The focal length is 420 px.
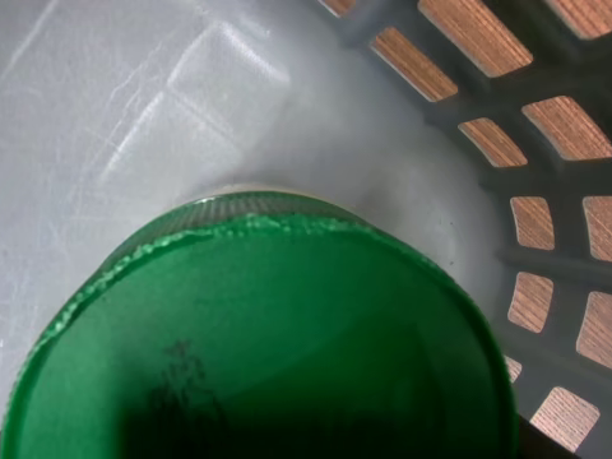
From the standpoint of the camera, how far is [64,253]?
0.401 ft

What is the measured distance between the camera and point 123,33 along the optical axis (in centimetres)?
11.8

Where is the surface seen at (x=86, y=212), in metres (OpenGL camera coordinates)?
(-0.068, 0.005, -0.122)

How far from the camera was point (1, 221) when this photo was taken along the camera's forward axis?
0.12 m

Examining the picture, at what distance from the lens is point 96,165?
0.12 metres

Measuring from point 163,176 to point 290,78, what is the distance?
0.165 feet

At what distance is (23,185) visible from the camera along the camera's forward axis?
11.8cm

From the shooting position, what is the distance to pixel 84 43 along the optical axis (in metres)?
0.12

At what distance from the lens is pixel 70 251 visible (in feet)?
0.40

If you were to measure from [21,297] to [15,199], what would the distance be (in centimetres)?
3.0

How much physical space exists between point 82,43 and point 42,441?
0.11 m

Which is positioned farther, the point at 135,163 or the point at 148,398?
the point at 135,163

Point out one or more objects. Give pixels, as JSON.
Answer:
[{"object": "round green lid", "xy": [263, 344]}]

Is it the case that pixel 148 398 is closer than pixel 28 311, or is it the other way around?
pixel 148 398

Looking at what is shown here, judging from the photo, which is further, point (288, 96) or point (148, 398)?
point (288, 96)

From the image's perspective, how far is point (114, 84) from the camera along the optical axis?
0.393 ft

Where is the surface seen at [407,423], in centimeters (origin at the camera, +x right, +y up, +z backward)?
(1.5, -2.8, -6.1)

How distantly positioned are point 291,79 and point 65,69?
68 millimetres
